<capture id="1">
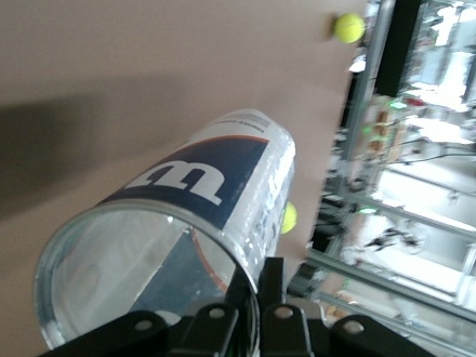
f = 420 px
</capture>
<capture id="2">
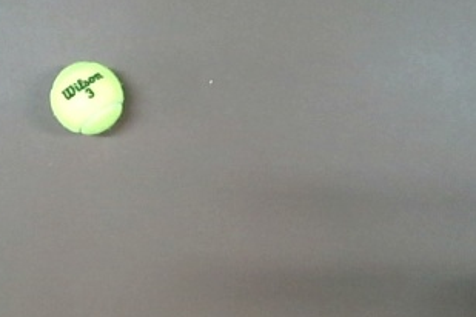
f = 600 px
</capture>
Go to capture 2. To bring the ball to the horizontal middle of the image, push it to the right.
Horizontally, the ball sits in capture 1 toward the right.
